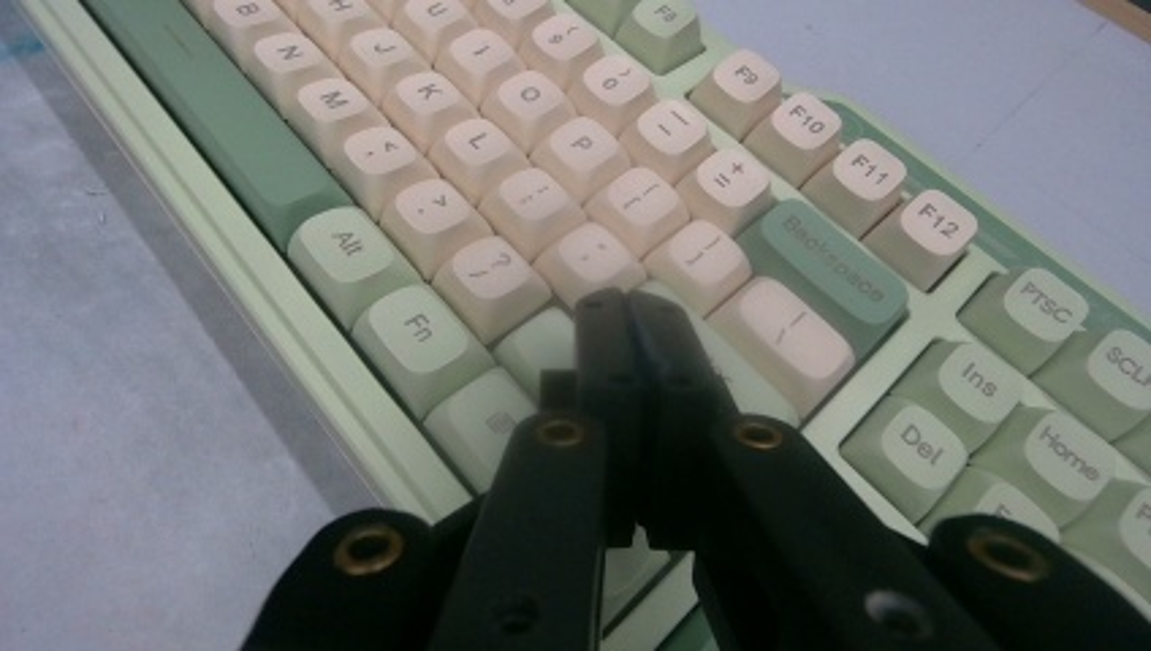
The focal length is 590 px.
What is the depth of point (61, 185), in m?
0.143
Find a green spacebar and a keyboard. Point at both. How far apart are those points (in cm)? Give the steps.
Green spacebar: pixel (286, 188), depth ≈ 11.9 cm
Keyboard: pixel (430, 166), depth ≈ 12.8 cm
Difference in the image plane ≈ 2.8 cm
Depth difference = 12.8 - 11.9 = 0.9 cm
Total distance = √(difference in the image plane² + depth difference²) = √(2.8² + 0.9²) = 2.9 cm
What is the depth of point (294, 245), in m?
0.115
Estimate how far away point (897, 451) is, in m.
0.108
